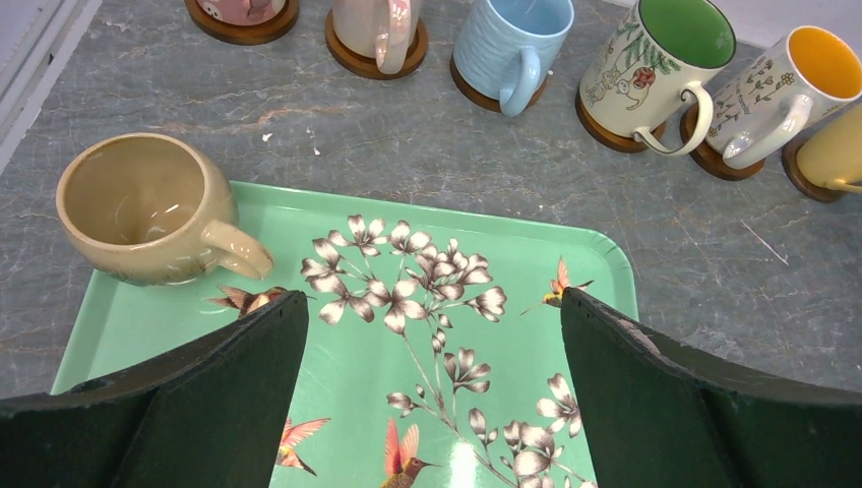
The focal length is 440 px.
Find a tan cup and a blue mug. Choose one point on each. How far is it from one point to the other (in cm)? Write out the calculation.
Tan cup: at (144, 198), depth ≈ 33.3 cm
Blue mug: at (512, 35), depth ≈ 38.8 cm
Difference in the image plane ≈ 32.7 cm
Depth difference = 38.8 - 33.3 = 5.5 cm
Straight-line distance = √(difference in the image plane² + depth difference²) = √(32.7² + 5.5²) = 33.2 cm
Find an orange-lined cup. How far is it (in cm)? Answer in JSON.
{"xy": [800, 81], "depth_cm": 40.0}
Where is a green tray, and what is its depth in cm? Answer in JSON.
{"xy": [360, 375], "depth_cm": 34.6}
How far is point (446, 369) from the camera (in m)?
0.36
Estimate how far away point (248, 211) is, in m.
0.38
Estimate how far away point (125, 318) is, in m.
0.33
